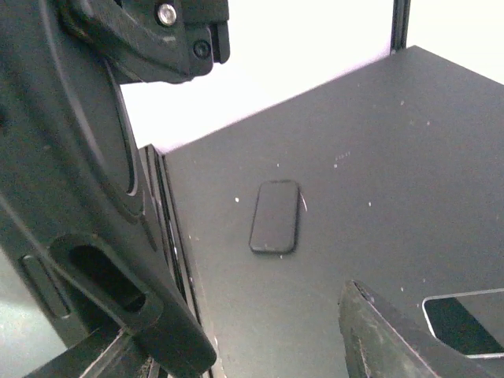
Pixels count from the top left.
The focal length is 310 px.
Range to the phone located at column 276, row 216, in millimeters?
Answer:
538 mm
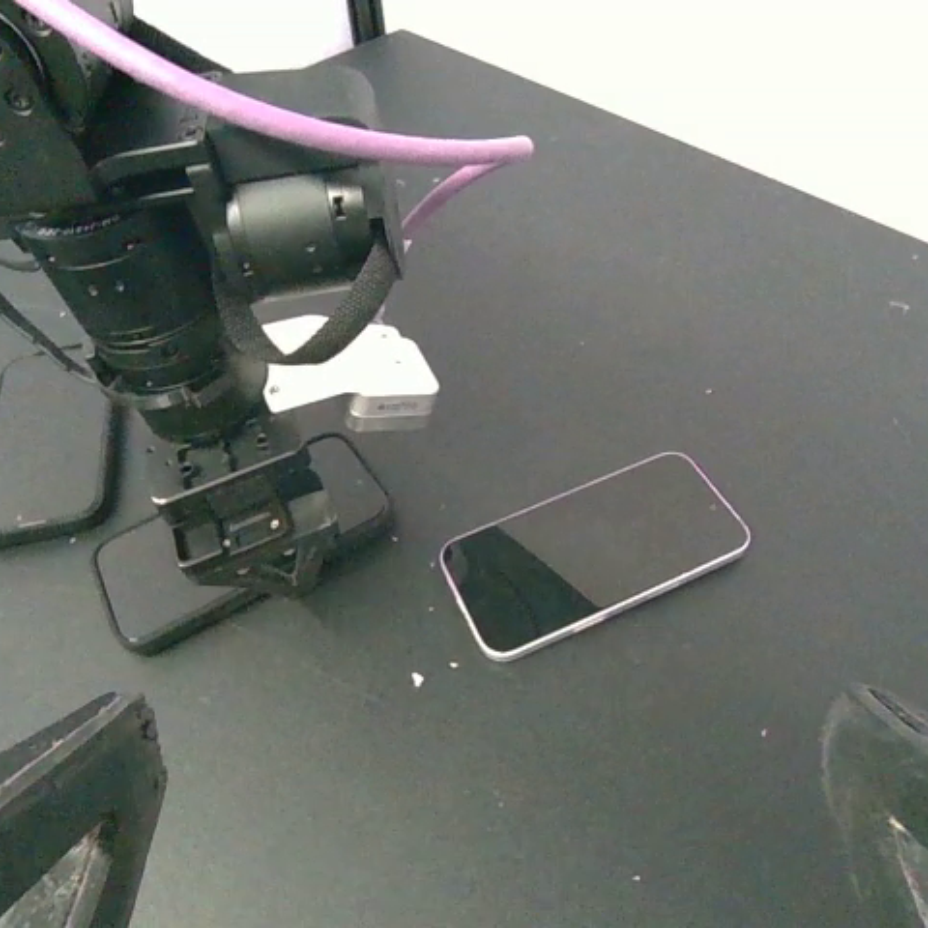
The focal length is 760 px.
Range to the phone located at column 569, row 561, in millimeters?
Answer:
378 mm
